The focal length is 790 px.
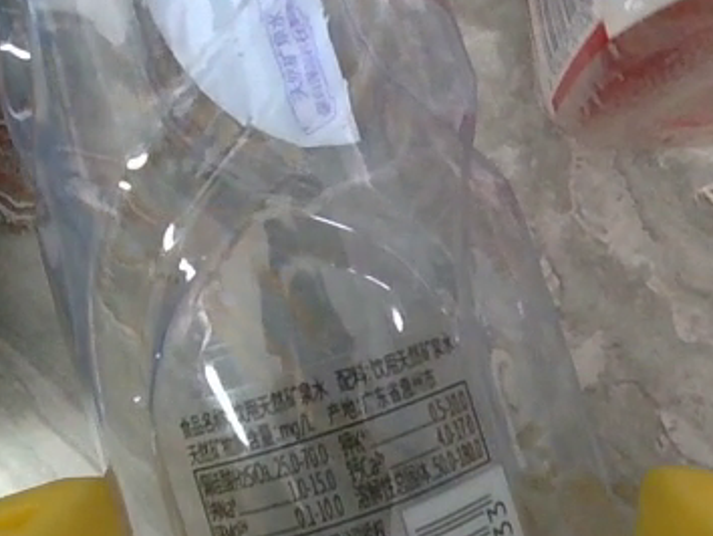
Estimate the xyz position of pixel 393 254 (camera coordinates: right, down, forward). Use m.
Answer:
(0.006, -0.002, 0.125)

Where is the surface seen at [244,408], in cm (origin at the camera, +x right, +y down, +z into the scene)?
(-1.6, 2.0, 11.8)

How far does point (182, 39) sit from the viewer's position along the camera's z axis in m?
0.129

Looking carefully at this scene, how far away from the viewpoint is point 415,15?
12.7 centimetres

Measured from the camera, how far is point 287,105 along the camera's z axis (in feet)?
0.417

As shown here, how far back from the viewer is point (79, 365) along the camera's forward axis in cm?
12.9

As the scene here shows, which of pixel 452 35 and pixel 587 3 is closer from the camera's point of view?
pixel 587 3

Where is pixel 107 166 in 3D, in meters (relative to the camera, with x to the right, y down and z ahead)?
(-0.041, -0.017, 0.129)

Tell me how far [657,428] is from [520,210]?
39 mm

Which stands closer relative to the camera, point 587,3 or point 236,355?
point 587,3

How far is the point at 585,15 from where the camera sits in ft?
0.265

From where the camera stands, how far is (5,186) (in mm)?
132

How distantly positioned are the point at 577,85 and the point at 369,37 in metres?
0.046

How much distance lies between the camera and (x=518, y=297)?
4.87 inches

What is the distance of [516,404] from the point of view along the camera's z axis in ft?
0.402

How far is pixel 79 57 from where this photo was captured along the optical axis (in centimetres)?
13.1

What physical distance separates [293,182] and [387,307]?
0.99 inches

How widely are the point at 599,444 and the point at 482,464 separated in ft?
0.062

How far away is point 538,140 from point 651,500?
0.058 meters

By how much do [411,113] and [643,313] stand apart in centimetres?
4.8
